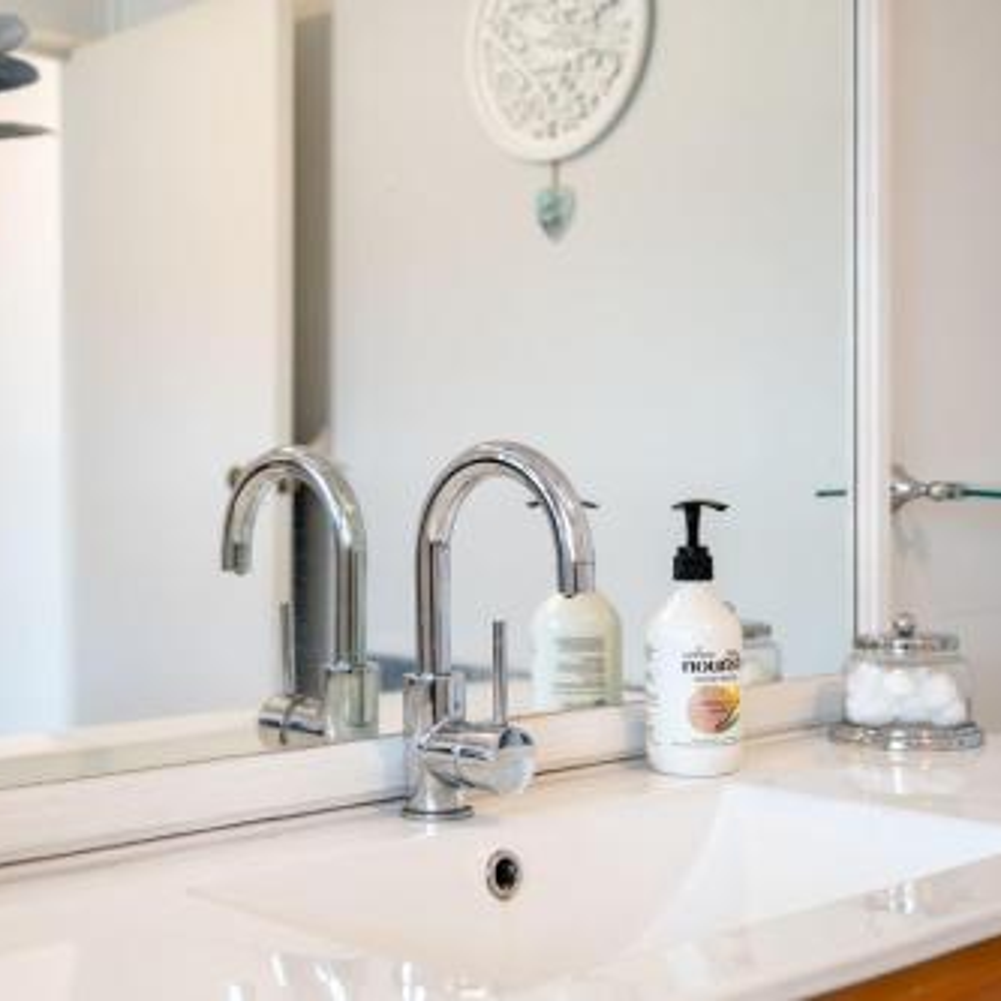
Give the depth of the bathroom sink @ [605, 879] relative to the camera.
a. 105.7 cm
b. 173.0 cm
b. 173.0 cm
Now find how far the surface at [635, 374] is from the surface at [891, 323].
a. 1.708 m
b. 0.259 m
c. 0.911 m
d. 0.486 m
b. 0.259 m
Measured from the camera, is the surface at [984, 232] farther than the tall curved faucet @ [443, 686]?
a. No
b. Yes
b. Yes
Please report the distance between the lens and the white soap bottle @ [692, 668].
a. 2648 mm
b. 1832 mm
b. 1832 mm
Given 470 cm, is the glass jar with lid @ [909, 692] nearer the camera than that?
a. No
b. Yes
b. Yes
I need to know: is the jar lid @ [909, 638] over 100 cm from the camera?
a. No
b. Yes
b. Yes
